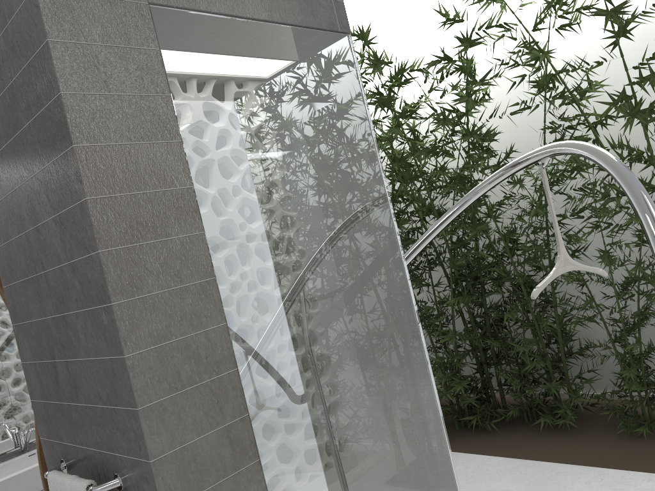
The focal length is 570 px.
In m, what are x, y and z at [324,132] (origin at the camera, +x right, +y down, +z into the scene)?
(-0.01, -0.41, 2.04)

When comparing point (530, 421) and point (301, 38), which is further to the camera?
point (530, 421)

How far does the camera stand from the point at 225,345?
160cm

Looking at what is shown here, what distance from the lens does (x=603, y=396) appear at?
4407 mm

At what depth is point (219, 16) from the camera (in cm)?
179

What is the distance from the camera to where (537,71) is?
4.19 meters

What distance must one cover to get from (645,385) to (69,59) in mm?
4127

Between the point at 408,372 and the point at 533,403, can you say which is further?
the point at 533,403

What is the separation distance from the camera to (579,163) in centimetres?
356

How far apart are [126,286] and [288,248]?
0.56m

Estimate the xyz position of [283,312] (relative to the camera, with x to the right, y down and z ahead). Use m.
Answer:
(-0.14, 0.21, 1.77)

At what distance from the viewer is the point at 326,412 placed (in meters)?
1.83

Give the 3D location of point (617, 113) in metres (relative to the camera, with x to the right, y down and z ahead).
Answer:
(1.76, -0.80, 3.45)

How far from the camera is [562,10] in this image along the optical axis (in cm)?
420

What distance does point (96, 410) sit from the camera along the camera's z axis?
1570mm

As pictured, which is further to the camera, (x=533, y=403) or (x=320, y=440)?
(x=533, y=403)

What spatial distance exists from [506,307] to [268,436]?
321 centimetres

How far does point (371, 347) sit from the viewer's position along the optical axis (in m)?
2.03

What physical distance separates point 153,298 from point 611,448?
359 cm

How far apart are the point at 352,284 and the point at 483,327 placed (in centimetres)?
319

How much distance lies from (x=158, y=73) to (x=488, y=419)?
12.9 ft

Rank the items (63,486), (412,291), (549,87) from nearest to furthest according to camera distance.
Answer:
(63,486) → (412,291) → (549,87)

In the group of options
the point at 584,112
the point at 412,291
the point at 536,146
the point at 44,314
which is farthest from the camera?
the point at 536,146
